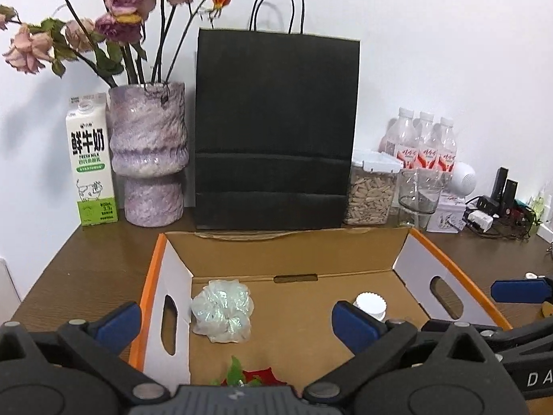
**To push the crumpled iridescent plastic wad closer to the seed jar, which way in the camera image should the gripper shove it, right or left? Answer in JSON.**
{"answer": "right"}

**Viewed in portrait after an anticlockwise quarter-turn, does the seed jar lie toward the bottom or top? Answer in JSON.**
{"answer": "top"}

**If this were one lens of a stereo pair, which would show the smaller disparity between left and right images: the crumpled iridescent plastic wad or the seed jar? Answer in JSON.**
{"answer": "the seed jar"}

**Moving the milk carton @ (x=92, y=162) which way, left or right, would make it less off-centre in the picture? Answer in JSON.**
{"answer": "right"}

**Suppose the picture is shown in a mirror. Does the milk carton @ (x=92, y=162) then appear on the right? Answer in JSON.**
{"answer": "yes"}

